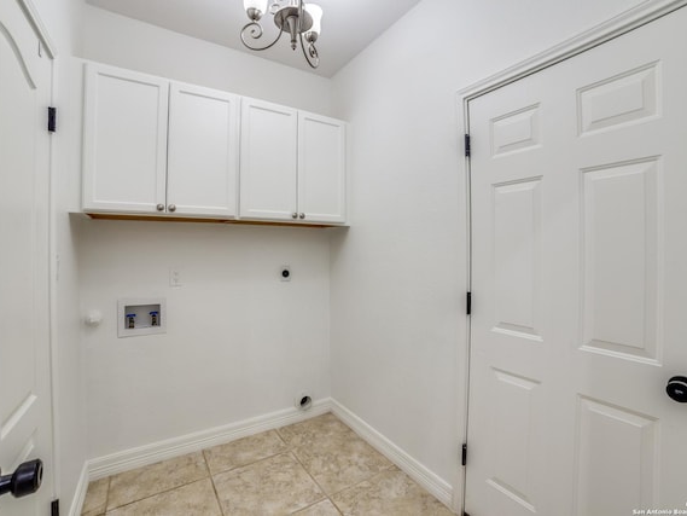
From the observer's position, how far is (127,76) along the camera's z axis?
186cm

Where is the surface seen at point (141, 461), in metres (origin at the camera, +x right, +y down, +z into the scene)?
(-1.27, 1.28, 2.18)

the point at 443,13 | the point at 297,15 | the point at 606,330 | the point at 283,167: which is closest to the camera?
the point at 606,330

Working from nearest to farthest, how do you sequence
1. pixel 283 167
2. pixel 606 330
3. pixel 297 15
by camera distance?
pixel 606 330 → pixel 297 15 → pixel 283 167

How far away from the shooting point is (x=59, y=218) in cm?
151

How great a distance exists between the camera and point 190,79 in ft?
7.69

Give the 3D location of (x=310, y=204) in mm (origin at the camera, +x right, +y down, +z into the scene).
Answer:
(-226, -375, 2411)

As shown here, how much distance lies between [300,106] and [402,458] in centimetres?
265

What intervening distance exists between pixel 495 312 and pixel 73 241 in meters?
2.17

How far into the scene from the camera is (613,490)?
122 centimetres

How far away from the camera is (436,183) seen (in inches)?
74.1

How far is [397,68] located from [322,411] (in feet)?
8.65

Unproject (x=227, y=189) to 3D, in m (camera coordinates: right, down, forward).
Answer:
(-0.71, -0.43, 2.12)

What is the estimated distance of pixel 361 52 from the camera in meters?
2.49

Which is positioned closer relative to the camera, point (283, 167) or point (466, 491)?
point (466, 491)

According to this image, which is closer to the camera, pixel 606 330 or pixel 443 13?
pixel 606 330

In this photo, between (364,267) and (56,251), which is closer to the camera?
(56,251)

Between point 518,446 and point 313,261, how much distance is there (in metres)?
1.86

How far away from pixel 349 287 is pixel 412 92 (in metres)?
1.41

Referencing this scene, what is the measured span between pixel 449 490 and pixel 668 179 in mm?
1735

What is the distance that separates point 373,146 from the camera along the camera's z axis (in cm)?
237

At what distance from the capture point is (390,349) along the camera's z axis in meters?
2.25

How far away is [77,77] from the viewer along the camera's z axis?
1.74 meters
